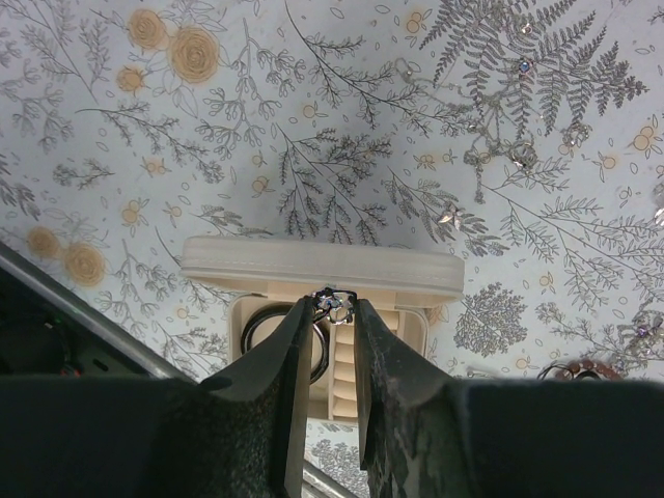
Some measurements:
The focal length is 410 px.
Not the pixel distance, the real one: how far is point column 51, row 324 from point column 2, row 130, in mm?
Approximately 168 millimeters
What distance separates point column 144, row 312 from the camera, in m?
Approximately 0.358 meters
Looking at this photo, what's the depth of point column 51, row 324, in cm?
Approximately 35.5 centimeters
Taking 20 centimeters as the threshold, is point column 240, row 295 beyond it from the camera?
Yes
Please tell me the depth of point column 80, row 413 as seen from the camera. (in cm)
Approximately 3.2 centimeters
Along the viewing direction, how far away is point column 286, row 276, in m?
Approximately 0.206 meters
